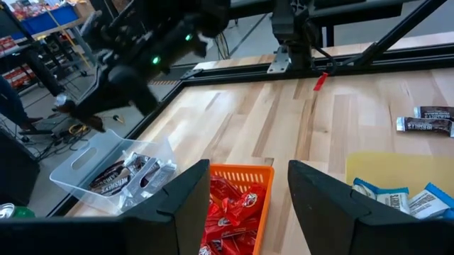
Query: Please determine the vector pointing from the gripper's fingertips to the red candy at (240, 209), with components in centimeters along the camera axes (x right, y forward, z up).
Result: 0.3, 17.2, -7.9
Query: Could you estimate how far the dark brown candy bar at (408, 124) is from the gripper's fingertips in each direction? Please give signed x, y, z in centimeters, where the axes are x right, y forward, z up.
Result: 27.3, 24.9, 2.8
